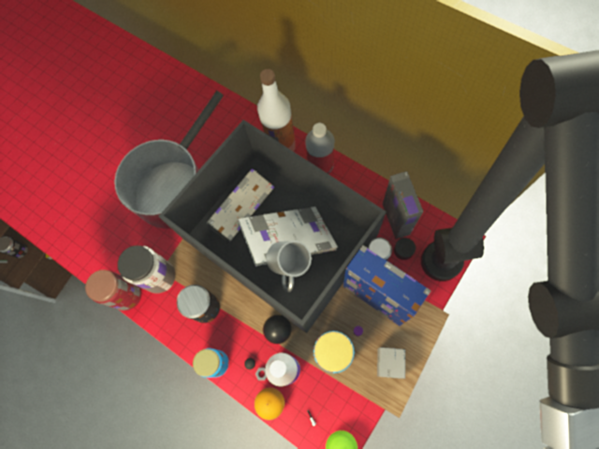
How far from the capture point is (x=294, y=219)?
3.534 ft

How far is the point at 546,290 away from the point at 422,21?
51.0 centimetres

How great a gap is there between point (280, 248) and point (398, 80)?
17.61 inches

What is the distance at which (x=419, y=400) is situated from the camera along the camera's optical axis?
1787 mm

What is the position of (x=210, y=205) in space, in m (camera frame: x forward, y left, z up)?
(1.143, 0.231, 0.050)

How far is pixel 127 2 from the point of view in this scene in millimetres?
1445

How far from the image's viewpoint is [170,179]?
1195 millimetres

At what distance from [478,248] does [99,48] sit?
48.61 inches

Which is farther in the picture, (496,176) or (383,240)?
(383,240)

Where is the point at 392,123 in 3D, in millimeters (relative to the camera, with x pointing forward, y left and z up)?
(1114, -235, 256)

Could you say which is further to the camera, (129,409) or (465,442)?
(129,409)

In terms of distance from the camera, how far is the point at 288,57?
3.764 feet

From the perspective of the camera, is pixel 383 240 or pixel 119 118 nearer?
pixel 383 240

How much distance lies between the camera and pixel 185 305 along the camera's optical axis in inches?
38.25

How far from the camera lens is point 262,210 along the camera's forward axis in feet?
3.767

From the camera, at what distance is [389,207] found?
1066 millimetres

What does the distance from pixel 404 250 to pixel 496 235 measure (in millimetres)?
1118
